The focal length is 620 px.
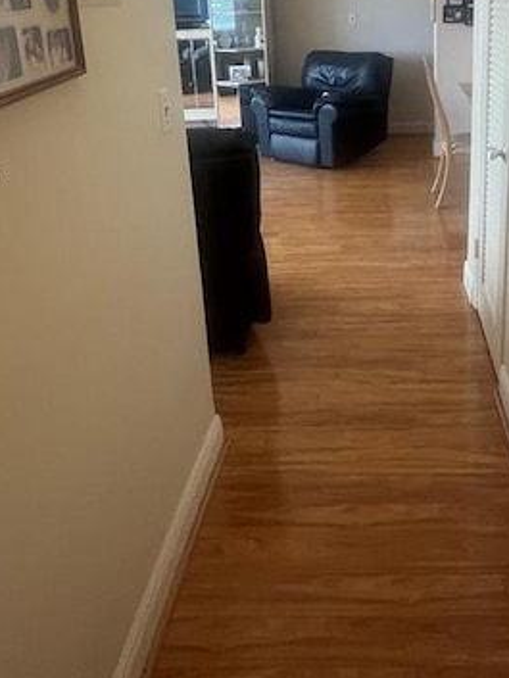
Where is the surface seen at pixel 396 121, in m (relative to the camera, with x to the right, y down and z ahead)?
(1.47, -2.27, 5.94)

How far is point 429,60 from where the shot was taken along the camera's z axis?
5.54 meters

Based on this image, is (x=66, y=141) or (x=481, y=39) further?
(x=481, y=39)

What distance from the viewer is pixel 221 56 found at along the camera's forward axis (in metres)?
5.83

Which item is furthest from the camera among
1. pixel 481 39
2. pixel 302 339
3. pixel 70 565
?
pixel 302 339

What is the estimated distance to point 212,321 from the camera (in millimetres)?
2946

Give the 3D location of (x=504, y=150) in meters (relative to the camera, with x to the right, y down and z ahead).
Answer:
(0.94, -0.71, 2.11)

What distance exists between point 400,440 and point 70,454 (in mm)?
1318

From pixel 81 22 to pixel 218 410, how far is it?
1692 mm

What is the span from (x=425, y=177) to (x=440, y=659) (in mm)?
3840

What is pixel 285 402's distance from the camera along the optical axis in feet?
8.61

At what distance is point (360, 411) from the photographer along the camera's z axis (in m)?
2.50

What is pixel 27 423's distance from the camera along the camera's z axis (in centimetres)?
120

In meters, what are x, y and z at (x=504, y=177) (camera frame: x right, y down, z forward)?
(0.95, -0.61, 2.16)

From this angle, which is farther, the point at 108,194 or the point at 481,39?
the point at 481,39

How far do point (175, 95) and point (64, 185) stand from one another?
699 mm

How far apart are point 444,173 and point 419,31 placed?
236cm

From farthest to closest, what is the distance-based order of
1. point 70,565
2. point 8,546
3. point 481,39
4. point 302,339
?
point 302,339, point 481,39, point 70,565, point 8,546

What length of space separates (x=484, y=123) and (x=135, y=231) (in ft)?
5.70

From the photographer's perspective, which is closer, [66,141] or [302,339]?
[66,141]

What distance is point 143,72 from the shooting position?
1.53 m

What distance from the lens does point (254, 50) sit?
5.71m

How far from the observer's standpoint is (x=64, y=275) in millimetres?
1264
